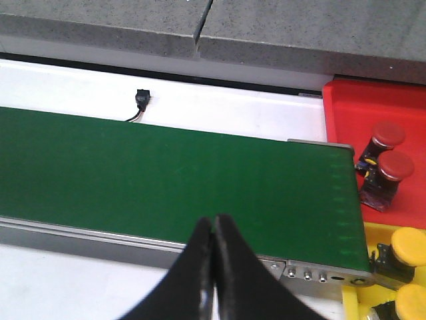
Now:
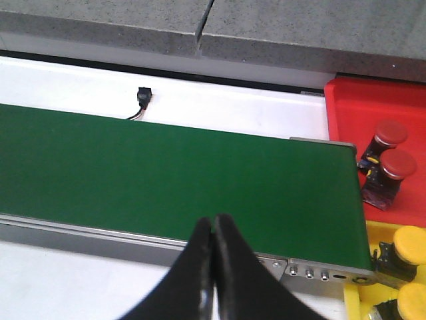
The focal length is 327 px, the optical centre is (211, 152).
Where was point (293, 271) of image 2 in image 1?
[291, 272]
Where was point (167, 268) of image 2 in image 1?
[167, 269]
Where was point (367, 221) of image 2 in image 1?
[365, 223]
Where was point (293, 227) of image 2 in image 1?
[291, 228]
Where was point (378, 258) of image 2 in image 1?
[376, 259]
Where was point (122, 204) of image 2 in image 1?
[120, 206]
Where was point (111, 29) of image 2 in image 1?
[109, 32]
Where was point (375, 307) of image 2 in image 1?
[373, 308]
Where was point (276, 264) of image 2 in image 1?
[274, 266]
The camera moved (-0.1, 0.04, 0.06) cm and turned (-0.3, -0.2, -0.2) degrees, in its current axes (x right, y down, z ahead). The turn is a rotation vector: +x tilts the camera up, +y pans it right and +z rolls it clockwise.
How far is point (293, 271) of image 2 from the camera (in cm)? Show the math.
Same point in image 1: (291, 272)
Lens distortion: small
Without the rotation = (291, 272) rotated by (0.3, 0.2, 0.2) degrees = (292, 270)
Disparity in x = 292 - 293 = -1 px, too small to triangulate
Depth ≈ 30.8 cm
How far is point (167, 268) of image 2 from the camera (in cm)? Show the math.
Same point in image 1: (167, 269)
Lens distortion: small
Without the rotation = (167, 269) rotated by (0.3, 0.2, 0.2) degrees = (168, 267)
Disparity in x = 168 - 167 = 1 px, too small to triangulate
Depth ≈ 36.9 cm
